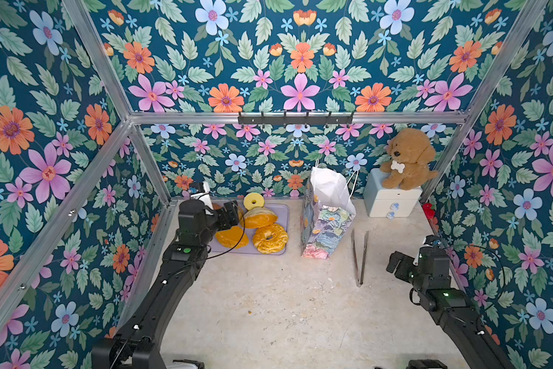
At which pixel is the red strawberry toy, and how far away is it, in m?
(427, 210), 1.199 m
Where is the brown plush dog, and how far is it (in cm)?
(411, 160), 93.1 cm
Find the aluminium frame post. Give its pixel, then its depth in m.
(448, 171), 1.091 m
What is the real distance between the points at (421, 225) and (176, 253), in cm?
99.3
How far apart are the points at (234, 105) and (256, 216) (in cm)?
40.7
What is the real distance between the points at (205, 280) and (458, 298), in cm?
76.5
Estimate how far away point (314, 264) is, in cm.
101.8
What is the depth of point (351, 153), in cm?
109.8
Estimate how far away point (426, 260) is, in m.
0.635
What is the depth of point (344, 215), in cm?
85.1
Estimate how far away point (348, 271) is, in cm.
100.8
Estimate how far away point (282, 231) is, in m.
1.064
